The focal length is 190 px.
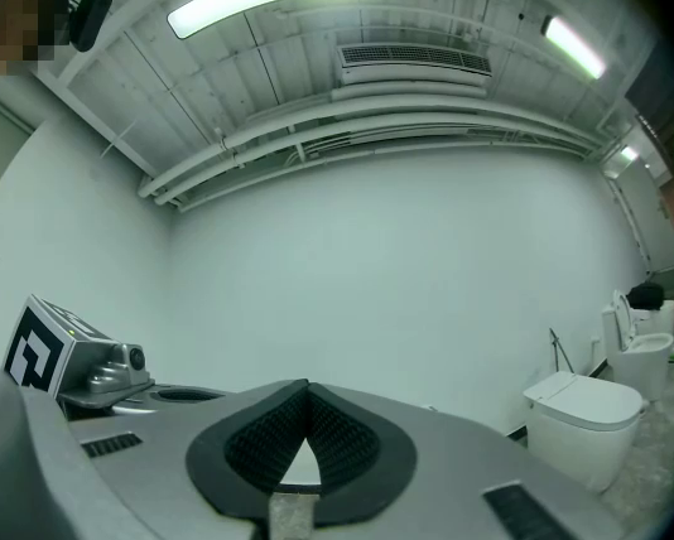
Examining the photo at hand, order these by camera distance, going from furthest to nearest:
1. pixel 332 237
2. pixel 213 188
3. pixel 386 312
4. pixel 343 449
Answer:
pixel 213 188 > pixel 332 237 > pixel 386 312 > pixel 343 449

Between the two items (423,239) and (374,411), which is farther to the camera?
(423,239)

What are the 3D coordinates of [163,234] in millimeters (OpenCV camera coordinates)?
(-1581, -373, 1352)

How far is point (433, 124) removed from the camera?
4.673 ft

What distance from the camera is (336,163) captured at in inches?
61.12

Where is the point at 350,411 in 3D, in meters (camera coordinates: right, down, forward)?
(0.007, 0.059, 0.068)

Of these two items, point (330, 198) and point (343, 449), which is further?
point (330, 198)

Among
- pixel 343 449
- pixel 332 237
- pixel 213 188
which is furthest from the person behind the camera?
pixel 213 188

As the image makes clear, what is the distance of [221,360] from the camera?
1101 millimetres

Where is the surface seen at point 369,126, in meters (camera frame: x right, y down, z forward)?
(0.261, -1.073, 1.280)

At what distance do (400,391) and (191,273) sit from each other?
5.827 ft

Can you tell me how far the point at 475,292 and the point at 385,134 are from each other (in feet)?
4.660

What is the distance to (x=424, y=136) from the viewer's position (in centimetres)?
154.8

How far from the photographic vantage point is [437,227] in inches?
52.63

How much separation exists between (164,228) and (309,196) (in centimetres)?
140.0

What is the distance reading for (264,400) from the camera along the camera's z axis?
0.242ft

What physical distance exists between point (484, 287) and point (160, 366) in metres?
2.533

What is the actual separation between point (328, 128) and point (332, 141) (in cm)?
20.4

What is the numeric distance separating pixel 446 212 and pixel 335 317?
114.3 centimetres

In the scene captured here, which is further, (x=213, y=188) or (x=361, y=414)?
(x=213, y=188)

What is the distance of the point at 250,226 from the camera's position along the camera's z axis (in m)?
1.404

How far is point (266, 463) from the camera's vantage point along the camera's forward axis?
56mm

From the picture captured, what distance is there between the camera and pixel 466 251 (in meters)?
1.272
